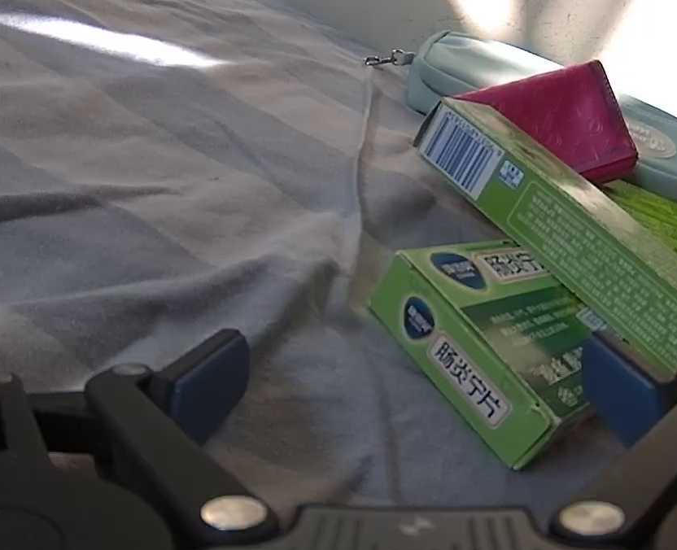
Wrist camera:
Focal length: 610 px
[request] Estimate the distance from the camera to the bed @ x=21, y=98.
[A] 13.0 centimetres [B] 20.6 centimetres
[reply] B
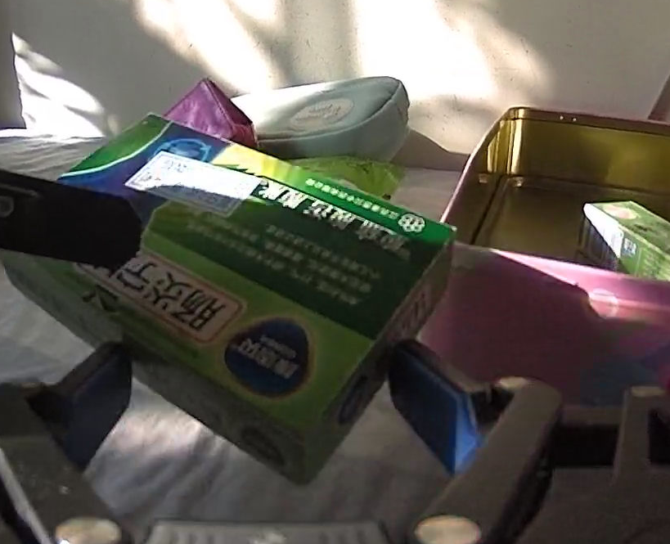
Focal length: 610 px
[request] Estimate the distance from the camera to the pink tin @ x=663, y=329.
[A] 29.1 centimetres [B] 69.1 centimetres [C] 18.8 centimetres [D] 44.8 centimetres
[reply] C
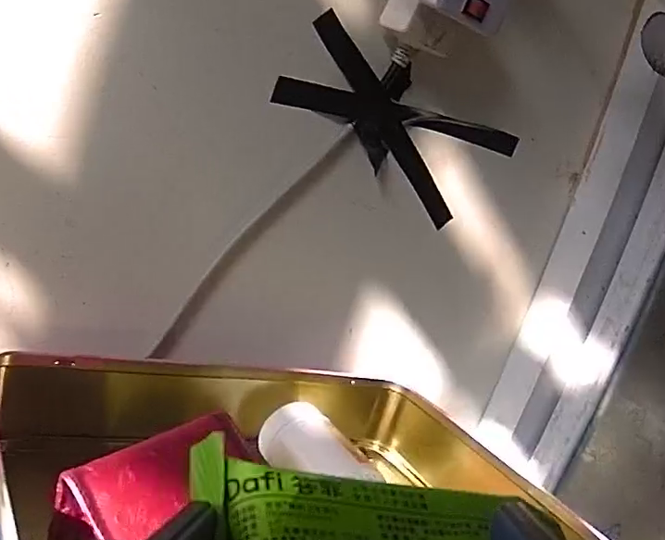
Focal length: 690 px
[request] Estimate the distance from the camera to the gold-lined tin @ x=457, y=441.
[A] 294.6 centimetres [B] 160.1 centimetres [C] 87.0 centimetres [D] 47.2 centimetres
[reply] D
